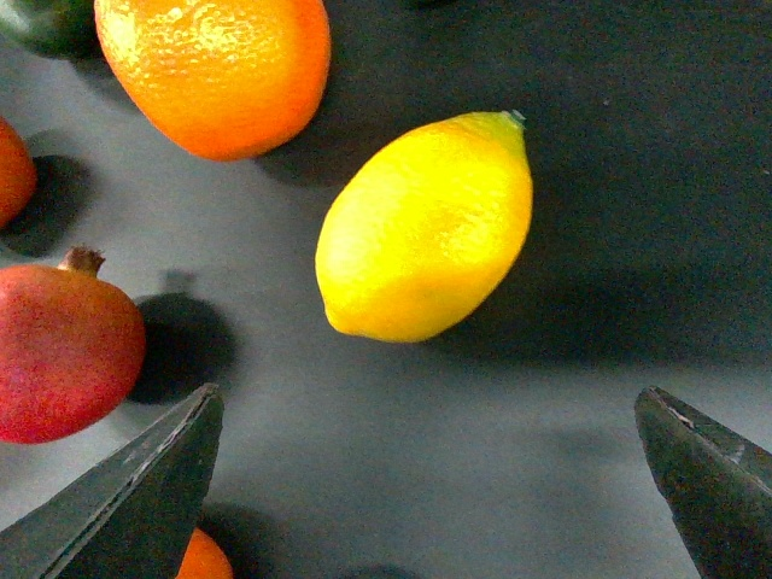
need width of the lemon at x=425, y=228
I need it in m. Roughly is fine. Best guess: 0.07 m.
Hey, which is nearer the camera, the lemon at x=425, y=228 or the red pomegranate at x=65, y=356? Closer: the lemon
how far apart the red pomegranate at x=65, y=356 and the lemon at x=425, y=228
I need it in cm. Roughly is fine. About 15 cm, straight-line.
